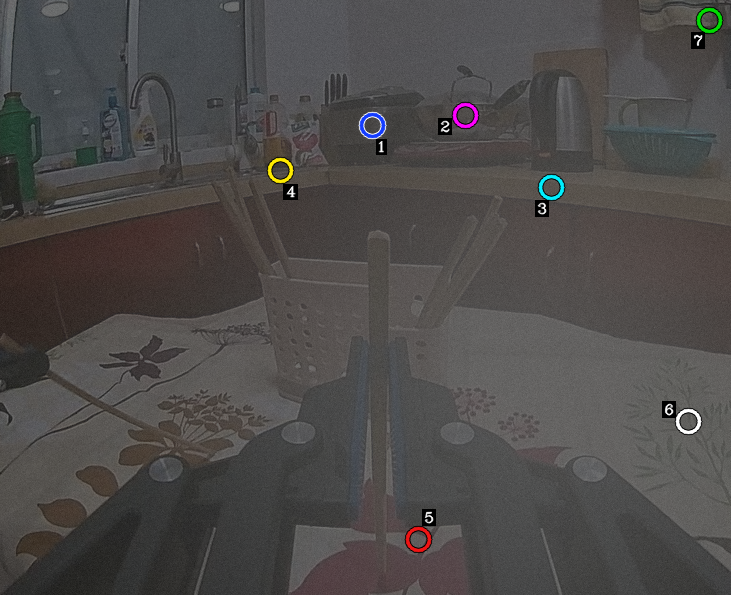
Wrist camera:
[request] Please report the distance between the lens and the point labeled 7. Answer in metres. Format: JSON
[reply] {"answer_m": 0.62}
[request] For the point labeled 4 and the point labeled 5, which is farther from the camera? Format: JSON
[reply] {"answer": "point labeled 4"}
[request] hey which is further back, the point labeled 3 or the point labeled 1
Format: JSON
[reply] {"answer": "point labeled 1"}
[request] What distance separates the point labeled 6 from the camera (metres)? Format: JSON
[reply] {"answer_m": 0.33}
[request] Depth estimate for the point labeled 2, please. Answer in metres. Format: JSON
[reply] {"answer_m": 1.01}
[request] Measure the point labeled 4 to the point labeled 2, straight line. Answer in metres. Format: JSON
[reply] {"answer_m": 0.58}
